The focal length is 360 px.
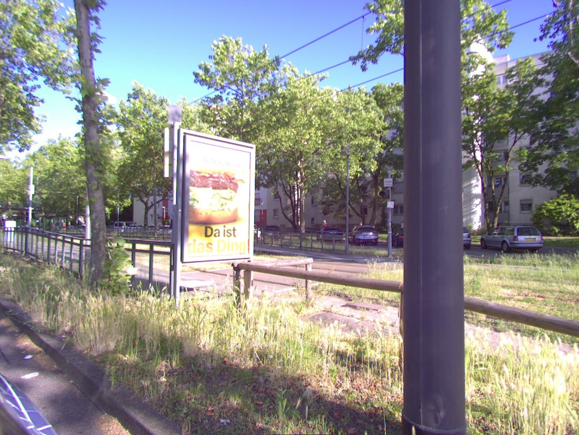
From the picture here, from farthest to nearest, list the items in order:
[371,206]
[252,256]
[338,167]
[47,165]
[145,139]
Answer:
[47,165], [371,206], [338,167], [145,139], [252,256]

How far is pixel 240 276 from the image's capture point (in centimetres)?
970

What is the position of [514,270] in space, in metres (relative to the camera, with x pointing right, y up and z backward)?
(6.22, -1.44, -9.79)

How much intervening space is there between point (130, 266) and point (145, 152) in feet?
107

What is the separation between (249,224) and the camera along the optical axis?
620 cm

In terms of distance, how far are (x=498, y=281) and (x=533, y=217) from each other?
3107 cm

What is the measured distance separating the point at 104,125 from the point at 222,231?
93.0 inches

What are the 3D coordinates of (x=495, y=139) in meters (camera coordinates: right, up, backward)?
(16.03, 5.91, -27.61)

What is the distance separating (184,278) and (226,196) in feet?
14.1

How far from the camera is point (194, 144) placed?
5.52m

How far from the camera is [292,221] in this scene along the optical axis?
51.1 meters

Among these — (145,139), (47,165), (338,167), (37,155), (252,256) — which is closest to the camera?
(252,256)

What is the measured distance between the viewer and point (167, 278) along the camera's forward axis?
9180mm

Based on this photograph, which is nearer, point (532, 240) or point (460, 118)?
point (460, 118)

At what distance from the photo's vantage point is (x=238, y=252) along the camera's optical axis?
6077 millimetres

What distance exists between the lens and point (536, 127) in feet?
87.0

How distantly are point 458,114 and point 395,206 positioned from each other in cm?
4595

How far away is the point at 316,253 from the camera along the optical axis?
56.0 feet

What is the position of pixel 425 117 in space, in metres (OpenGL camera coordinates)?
(0.74, 0.53, -1.94)

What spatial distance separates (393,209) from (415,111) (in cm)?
4604

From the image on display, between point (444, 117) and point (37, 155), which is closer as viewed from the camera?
point (444, 117)

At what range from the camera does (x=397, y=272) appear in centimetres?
1046

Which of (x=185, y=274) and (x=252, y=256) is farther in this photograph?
(x=185, y=274)
